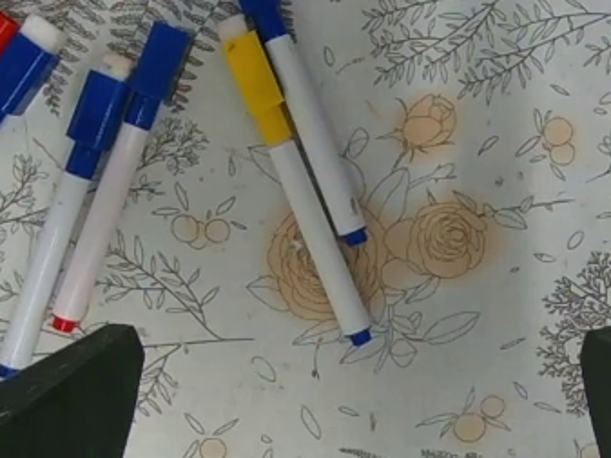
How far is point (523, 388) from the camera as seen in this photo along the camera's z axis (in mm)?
270

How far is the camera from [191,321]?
0.27m

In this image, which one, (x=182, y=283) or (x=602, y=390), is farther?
(x=182, y=283)

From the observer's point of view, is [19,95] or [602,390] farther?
[19,95]

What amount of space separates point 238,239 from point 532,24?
0.12m

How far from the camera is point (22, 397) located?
0.11m

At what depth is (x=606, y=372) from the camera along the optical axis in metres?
0.13

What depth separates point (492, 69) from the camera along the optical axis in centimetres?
26.1

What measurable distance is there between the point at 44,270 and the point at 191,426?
72mm

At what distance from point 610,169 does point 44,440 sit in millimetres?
215

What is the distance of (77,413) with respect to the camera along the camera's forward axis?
12.0cm

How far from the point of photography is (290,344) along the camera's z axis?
0.882ft

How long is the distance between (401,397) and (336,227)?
0.06m

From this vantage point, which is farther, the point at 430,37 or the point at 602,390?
the point at 430,37

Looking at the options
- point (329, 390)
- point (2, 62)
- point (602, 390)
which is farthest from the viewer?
point (329, 390)

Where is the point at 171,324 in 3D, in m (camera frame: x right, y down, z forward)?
(-0.045, 0.033, 0.269)

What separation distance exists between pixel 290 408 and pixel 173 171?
0.295ft

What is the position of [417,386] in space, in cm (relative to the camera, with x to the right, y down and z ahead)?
(3.9, 5.5, 27.0)

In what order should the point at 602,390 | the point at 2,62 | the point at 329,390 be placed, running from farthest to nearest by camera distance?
the point at 329,390 > the point at 2,62 > the point at 602,390

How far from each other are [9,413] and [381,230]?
7.01 inches

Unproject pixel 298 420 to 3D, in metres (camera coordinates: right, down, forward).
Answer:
(-0.002, 0.067, 0.271)

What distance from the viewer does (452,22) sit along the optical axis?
0.26 meters

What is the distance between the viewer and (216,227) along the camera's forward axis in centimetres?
26.6
